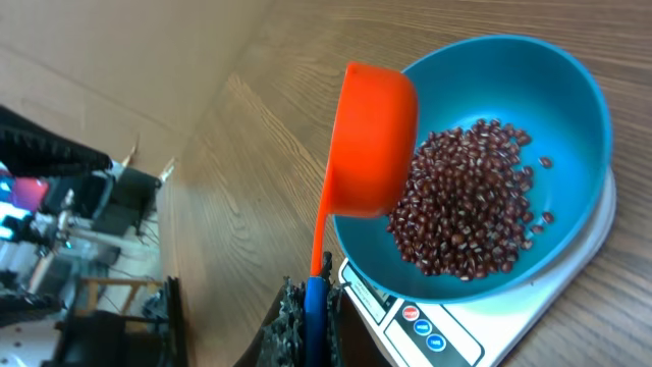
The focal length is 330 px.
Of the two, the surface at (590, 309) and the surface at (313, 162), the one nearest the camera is the surface at (590, 309).
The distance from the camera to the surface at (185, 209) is 75 cm.
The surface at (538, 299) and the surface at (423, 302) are 9 cm apart.
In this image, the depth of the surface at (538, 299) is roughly 20 cm.
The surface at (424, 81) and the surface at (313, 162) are 24 cm apart.
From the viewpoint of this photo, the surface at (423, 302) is 17 cm away.
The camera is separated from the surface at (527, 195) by 21 cm.
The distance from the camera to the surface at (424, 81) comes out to 25 cm.
